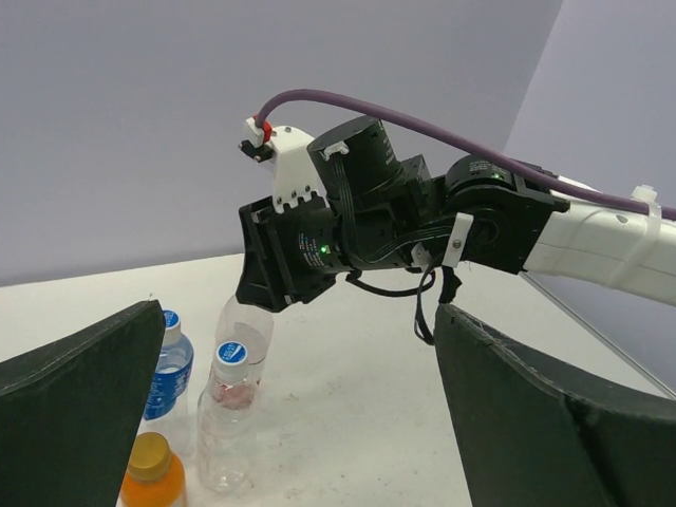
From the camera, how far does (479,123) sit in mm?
982

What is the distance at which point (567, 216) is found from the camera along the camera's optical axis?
0.958 ft

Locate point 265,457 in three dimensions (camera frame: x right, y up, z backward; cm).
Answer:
(-9.0, -25.2, -55.5)

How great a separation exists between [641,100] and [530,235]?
69.2cm

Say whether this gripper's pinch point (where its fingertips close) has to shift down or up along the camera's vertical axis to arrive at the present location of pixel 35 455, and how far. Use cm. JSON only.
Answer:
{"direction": "down", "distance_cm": 1.8}

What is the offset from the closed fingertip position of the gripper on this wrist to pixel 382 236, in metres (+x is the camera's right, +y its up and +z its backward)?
(0.045, 0.031, -0.178)

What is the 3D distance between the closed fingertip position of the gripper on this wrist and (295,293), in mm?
247

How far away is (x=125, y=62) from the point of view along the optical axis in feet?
1.978

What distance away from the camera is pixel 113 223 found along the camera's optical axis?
0.730 meters

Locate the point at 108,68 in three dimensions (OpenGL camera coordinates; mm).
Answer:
(-309, 249, -596)

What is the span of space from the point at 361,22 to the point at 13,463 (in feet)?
2.540

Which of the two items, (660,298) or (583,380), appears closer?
(583,380)

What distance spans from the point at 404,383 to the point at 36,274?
0.617 m

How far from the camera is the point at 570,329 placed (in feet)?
2.834

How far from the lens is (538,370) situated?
9.2 centimetres

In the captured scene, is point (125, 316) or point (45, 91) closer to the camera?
point (125, 316)

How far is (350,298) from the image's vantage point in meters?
0.833

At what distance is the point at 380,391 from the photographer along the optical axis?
670 mm

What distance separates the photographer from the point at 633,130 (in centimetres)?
82.8

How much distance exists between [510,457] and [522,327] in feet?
2.667

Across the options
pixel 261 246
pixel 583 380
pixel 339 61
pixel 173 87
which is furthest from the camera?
pixel 339 61

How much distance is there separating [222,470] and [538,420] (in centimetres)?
49.6

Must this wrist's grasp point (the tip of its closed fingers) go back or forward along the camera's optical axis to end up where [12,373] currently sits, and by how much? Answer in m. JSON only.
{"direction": "back", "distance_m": 0.066}

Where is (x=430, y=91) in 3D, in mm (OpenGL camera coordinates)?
(173, 305, -874)

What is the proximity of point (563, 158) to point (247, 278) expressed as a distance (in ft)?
2.543

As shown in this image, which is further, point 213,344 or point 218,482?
point 213,344

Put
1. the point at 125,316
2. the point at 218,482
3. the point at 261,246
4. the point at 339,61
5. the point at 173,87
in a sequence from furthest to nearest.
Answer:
the point at 339,61
the point at 173,87
the point at 218,482
the point at 261,246
the point at 125,316
